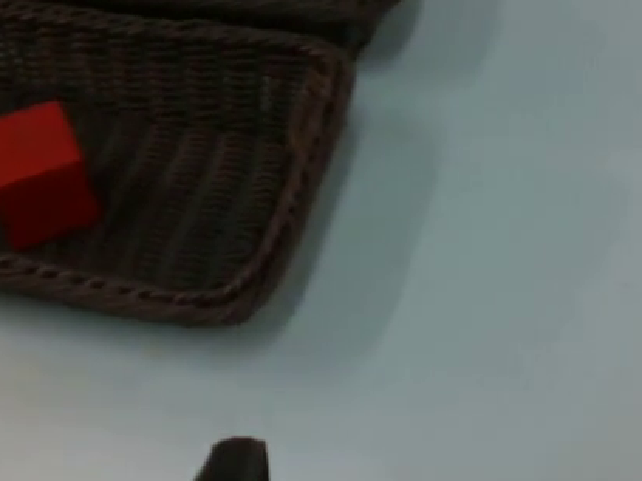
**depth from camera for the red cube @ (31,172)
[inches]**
18.5 in

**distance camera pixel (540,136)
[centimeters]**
55.2 cm

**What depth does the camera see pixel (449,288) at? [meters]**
0.483 m

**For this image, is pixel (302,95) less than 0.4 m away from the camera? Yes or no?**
no

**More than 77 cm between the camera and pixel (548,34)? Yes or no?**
no

